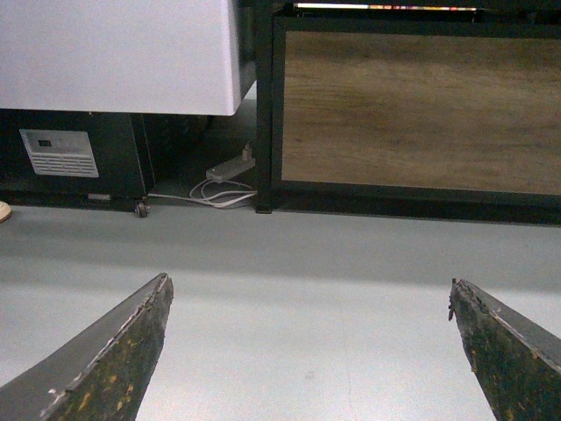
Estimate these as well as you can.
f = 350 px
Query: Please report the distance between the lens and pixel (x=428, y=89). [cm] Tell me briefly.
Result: About 87.3 centimetres.
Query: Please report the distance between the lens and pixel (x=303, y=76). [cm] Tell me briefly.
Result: About 87.9 centimetres.
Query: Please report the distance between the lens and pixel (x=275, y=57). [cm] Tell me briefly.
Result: About 85.9 centimetres.
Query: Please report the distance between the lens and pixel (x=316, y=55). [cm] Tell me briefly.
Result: About 85.2 centimetres.
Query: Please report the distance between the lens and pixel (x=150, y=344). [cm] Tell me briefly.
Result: About 8.6 centimetres.
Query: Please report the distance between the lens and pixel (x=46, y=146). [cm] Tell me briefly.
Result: About 100.1 centimetres.
